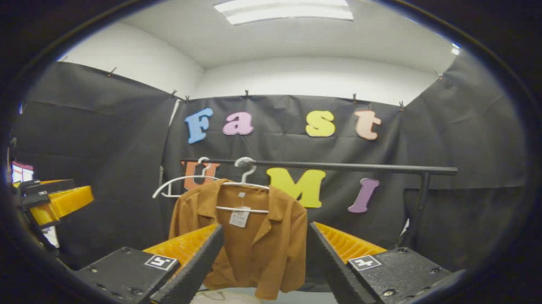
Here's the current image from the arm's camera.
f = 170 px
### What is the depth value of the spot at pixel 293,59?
1.392 m

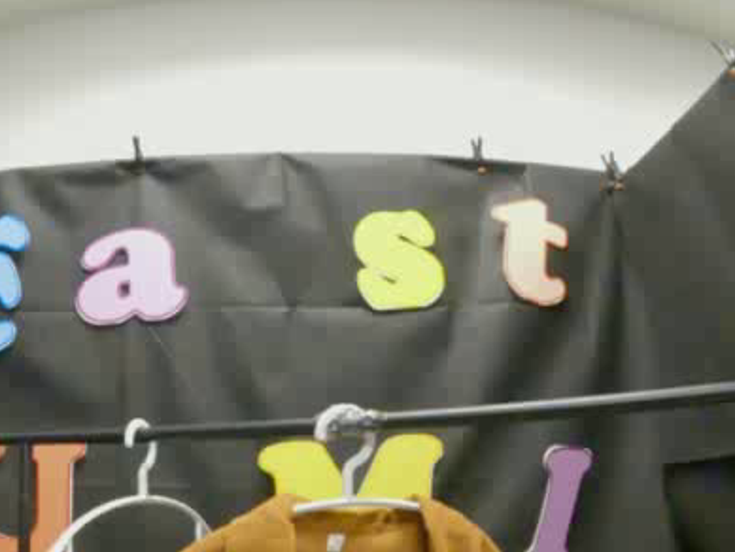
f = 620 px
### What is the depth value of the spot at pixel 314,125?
1.739 m

